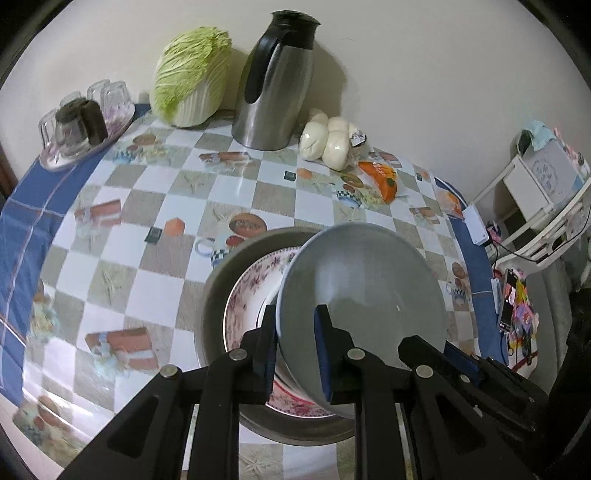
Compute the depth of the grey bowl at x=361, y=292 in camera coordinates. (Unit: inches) 5.9 inches
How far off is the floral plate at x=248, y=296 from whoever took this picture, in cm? 22.9 centimetres
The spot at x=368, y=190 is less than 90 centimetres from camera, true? Yes
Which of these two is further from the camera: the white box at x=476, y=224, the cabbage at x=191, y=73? The white box
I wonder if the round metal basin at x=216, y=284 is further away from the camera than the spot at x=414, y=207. No
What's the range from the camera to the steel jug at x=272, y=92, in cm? 31.1 centimetres
